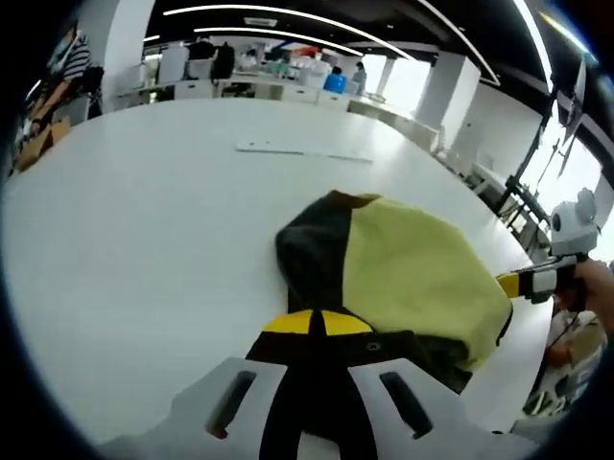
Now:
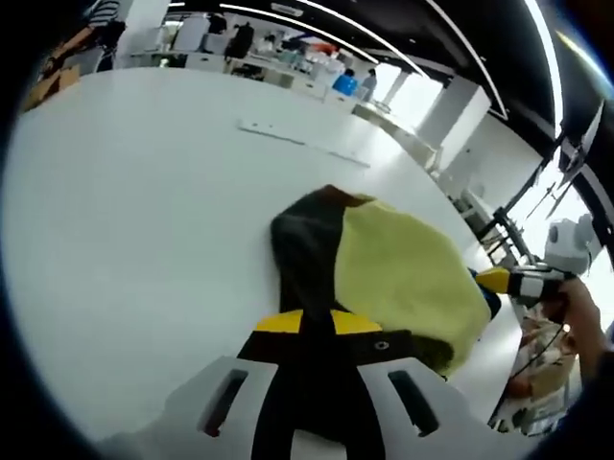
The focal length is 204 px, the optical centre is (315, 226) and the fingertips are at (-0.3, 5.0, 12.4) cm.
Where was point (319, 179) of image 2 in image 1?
[324, 185]
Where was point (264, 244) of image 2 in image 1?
[270, 258]
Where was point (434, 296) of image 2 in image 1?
[444, 292]
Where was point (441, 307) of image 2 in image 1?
[452, 303]
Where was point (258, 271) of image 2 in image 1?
[265, 283]
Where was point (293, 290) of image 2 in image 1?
[295, 298]
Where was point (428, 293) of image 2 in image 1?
[438, 289]
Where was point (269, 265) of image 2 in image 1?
[275, 277]
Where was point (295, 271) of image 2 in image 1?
[295, 281]
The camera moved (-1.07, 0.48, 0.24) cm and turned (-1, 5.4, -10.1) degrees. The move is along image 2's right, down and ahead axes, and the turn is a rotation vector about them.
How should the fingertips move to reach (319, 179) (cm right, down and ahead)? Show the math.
In image 1: (324, 185)
Lens distortion: small
Corrected for the turn = (324, 185) rotated by (1, -5.4, 10.1) degrees = (312, 182)
Shift in x = 312 − 319 = -7 px, too small to triangulate
Estimated depth ≈ 29.3 cm
Right of the camera = (x − centre x) × depth / focal length = (319 − 315) × 29.3 / 204 = 0.6 cm
Down from the camera = (y − centre y) × depth / focal length = (179 − 226) × 29.3 / 204 = -6.8 cm
From the fingertips = (right, down, depth) − fingertips = (0.6, -6.8, 29.3) − (-0.3, 5.0, 12.4) = (0.9, -11.8, 16.9) cm
Between the fingers? no
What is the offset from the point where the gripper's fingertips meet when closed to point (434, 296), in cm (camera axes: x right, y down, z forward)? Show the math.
In image 1: (444, 292)
Lens distortion: too large to triangulate
Estimated depth ≈ 13.9 cm
Right of the camera ≈ 9.7 cm
Down from the camera ≈ 5.7 cm
From the fingertips = (right, down, depth) − fingertips = (9.7, 5.7, 13.9) − (-0.3, 5.0, 12.4) = (10.0, 0.7, 1.5) cm
Between the fingers? no
